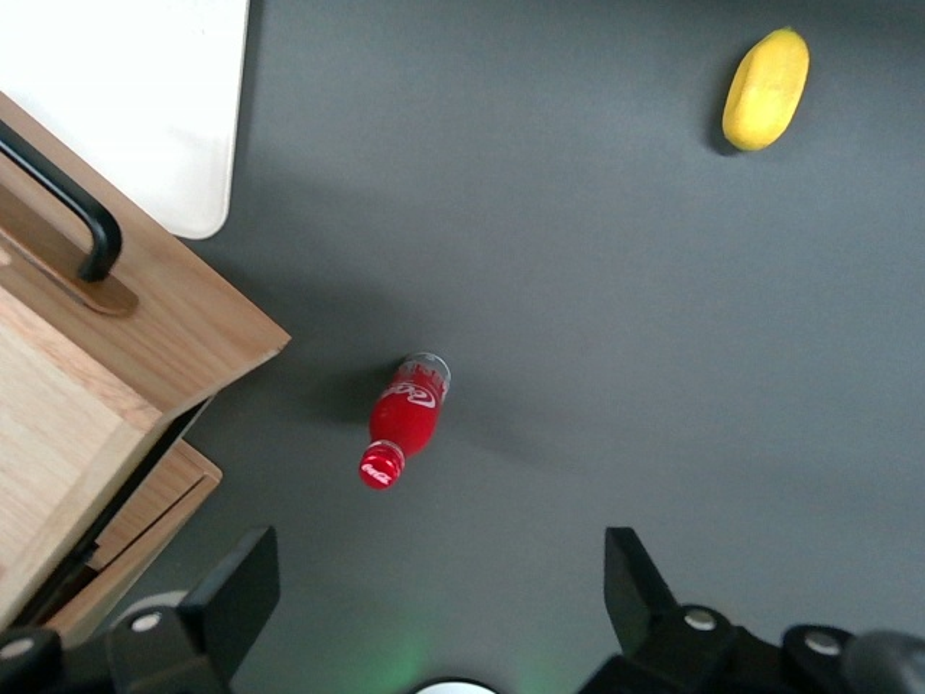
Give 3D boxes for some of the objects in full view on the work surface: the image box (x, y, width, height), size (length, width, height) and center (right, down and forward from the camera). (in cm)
1. yellow mango: [723, 27, 86, 123], [8.8, 4.7, 4.5], [23.7, -20.4, 44.0] cm
2. red Coca-Cola bottle: [360, 353, 91, 136], [4.9, 4.0, 18.7], [-4.3, 4.8, 46.7] cm

